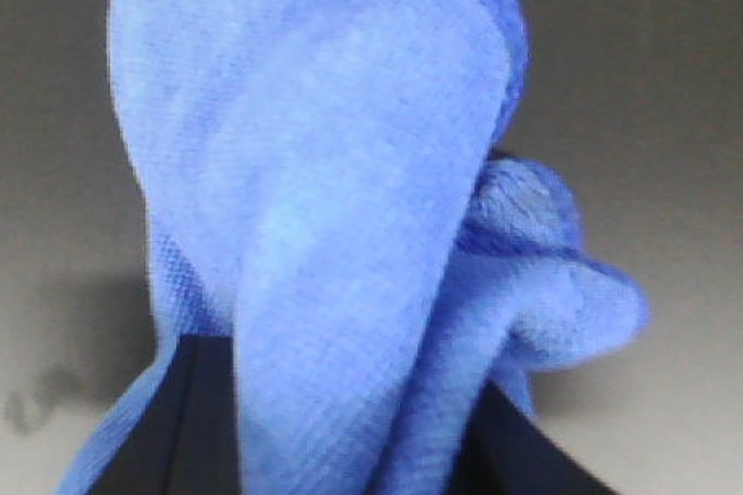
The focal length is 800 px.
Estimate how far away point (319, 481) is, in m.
0.085
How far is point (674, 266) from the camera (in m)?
0.163
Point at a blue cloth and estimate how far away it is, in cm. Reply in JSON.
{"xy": [319, 63], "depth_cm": 11.3}
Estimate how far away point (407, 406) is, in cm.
9.4
